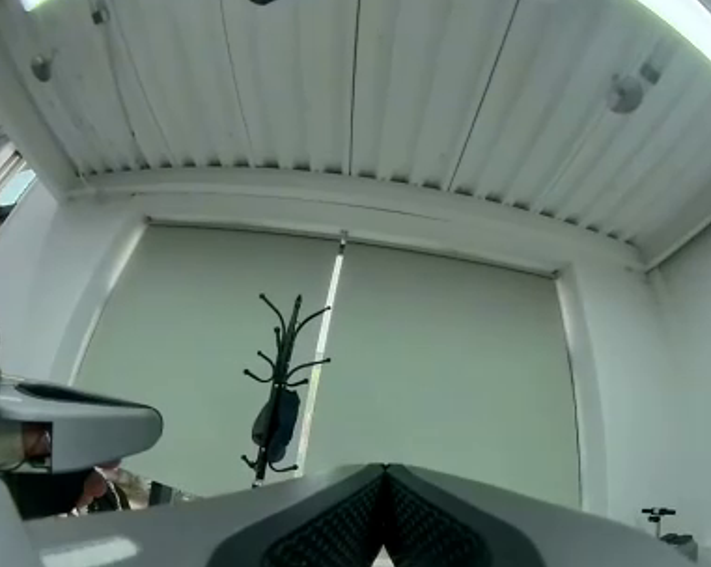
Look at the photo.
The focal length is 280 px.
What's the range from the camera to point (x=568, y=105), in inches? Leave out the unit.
48.6
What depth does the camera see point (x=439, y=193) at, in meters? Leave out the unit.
1.976
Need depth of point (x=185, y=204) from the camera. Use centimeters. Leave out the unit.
210.5
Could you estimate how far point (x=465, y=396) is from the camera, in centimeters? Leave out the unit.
147.1
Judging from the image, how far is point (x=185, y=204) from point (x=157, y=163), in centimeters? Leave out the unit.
49.3
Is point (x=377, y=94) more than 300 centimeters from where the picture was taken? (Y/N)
N
